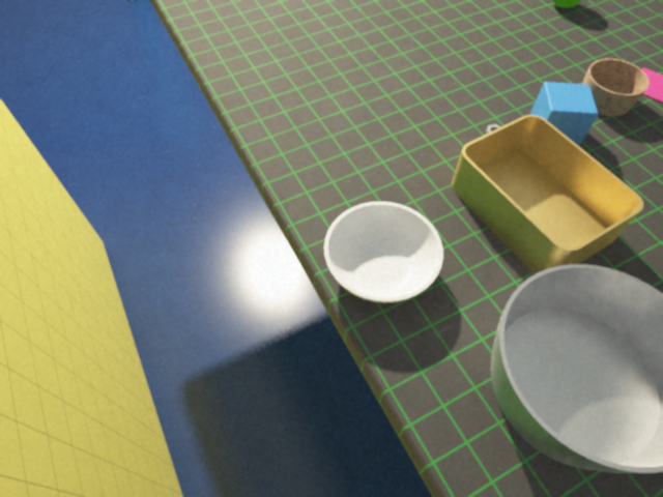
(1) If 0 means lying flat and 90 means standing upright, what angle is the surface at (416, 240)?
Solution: 49 deg
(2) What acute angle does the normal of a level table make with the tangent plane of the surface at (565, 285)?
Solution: 9 deg
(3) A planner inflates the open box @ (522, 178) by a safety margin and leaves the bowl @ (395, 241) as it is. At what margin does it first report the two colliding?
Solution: 63 millimeters
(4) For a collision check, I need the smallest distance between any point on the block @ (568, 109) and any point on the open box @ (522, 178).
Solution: 17 millimeters
